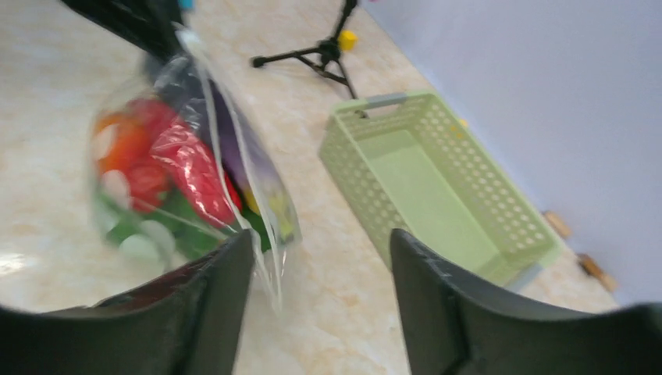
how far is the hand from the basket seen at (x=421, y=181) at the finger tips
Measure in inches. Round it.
about 16 inches
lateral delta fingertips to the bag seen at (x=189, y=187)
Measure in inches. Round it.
3 inches left
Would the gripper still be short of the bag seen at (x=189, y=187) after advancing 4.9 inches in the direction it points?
no
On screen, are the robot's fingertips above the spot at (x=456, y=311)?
yes
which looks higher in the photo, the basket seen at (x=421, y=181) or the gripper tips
the basket seen at (x=421, y=181)
